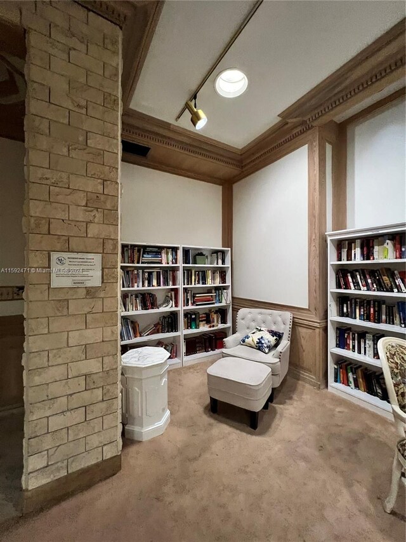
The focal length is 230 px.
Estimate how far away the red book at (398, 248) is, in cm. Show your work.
Edge pixels: (398, 234), (398, 259)
Actual size ≈ 23.5 cm
Apparent size = 259 - 234 = 25 px
Distance from the camera = focal length * actual size / apparent size = 230 * 23.5 / 25 = 216.2 cm
